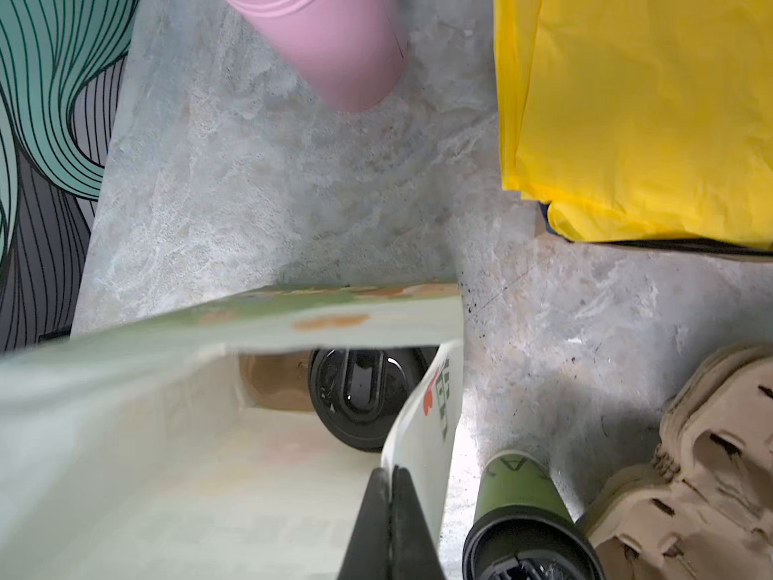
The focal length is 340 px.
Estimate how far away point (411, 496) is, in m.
0.081
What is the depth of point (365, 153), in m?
0.341
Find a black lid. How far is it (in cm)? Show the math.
Pixel: (529, 558)
Edges: (463, 552), (594, 552)
Size in the image = 594 − 463 = 131 px
True size ≈ 8.0 cm
Depth = focal length × true size / size in the image = 340 × 8.0 / 131 = 20.8 cm
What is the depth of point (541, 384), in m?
0.314
